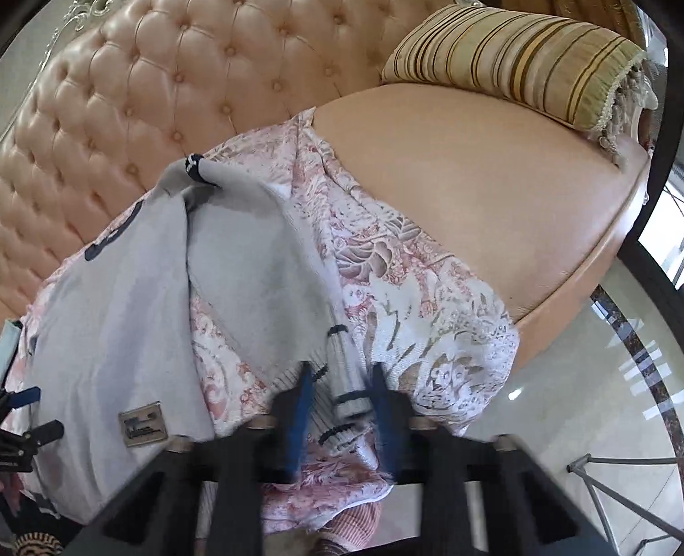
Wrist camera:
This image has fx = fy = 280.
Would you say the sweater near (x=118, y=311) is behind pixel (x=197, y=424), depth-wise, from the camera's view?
Yes
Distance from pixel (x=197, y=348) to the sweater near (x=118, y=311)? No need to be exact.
I'd say 9 centimetres.
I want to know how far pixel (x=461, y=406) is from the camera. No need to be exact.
Roughly 11 centimetres from the viewpoint.
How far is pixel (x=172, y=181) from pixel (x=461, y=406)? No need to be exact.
Roughly 37 centimetres in a straight line.
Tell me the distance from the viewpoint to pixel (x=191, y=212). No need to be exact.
Around 26 centimetres.
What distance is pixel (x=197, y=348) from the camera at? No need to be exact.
Somewhere near 17 centimetres.
